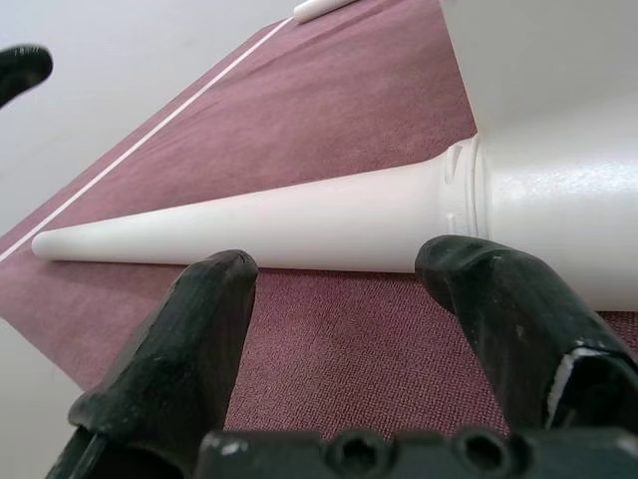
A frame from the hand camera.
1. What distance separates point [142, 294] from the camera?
approx. 22.9cm
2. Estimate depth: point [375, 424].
approx. 11.3cm
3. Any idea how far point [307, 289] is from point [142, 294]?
approx. 11.5cm
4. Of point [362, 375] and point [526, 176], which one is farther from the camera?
point [362, 375]
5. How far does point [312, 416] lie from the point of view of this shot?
approx. 12.3cm
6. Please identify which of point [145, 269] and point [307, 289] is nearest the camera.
point [307, 289]
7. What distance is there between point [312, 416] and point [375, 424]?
approx. 2.1cm
